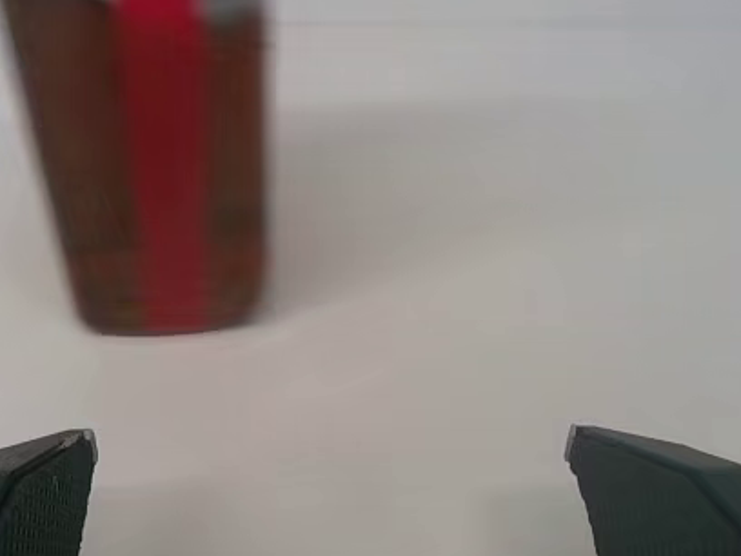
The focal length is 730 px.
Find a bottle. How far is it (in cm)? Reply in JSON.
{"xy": [137, 44], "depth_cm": 11.1}
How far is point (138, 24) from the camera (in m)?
0.11
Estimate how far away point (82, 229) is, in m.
0.14
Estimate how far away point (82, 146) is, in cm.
12.4
